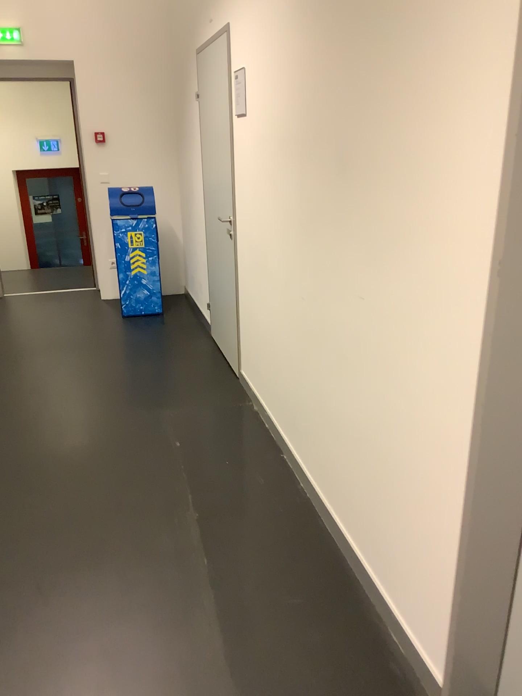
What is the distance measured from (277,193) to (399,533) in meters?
1.49

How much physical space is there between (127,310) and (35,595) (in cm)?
319

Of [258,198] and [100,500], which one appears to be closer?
[100,500]

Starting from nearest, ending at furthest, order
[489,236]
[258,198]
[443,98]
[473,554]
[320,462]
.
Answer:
[489,236], [443,98], [473,554], [320,462], [258,198]

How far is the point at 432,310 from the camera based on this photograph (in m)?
1.40

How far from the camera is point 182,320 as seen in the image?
490 cm

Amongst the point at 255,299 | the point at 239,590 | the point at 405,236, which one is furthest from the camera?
the point at 255,299

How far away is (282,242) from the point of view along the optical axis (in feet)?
8.25

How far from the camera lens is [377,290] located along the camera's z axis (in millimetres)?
1670

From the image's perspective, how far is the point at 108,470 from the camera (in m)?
2.70

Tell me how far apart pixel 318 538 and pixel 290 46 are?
6.14 ft

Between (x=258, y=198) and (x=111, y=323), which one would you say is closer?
(x=258, y=198)

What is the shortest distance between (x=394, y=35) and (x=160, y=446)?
7.05 ft

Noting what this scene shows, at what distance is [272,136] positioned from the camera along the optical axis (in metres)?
2.49

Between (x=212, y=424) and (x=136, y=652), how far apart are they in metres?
1.50

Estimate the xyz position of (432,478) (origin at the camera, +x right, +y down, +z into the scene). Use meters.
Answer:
(0.44, 0.36, 1.48)

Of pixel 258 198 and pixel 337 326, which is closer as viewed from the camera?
pixel 337 326

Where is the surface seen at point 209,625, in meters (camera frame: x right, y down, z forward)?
(-0.16, 0.91, 1.83)

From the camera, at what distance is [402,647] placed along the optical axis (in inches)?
67.2

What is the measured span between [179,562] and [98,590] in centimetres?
29

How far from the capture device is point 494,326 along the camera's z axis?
117cm

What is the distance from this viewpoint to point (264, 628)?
1.82 meters

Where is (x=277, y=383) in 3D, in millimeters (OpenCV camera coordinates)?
(86, 212, 2834)
